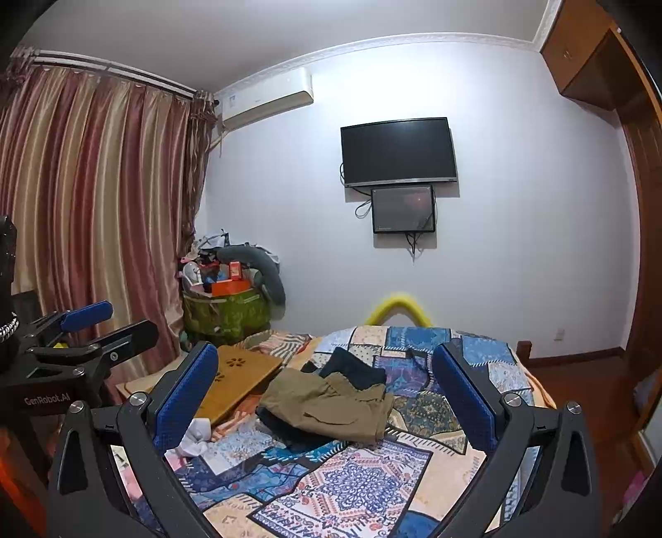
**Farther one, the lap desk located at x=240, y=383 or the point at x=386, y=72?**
The point at x=386, y=72 lies farther out.

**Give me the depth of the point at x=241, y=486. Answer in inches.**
Close to 13.0 in.

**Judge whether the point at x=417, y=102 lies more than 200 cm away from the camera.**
no

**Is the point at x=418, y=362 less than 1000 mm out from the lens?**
yes

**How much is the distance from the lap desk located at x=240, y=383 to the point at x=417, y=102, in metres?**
Roughly 1.906 m.

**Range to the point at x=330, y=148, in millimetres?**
The point at x=330, y=148 sits about 1673 mm away.

